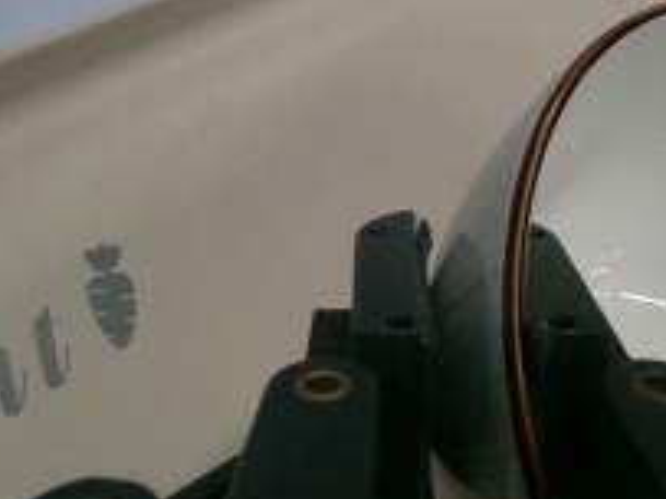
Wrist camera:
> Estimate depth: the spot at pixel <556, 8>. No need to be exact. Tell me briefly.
Around 20 cm.
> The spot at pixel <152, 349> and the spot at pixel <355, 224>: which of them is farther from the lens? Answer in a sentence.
It would be the spot at pixel <355, 224>.
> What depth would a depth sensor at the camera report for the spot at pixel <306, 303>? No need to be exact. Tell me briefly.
Somewhere near 14 cm.
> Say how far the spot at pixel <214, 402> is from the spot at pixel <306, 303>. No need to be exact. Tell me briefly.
3 cm or so.
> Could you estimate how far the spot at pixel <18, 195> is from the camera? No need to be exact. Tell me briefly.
14 cm.
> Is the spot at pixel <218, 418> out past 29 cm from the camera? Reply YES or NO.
NO.
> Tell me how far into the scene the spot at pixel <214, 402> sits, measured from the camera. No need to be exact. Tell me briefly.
Roughly 13 cm from the viewpoint.
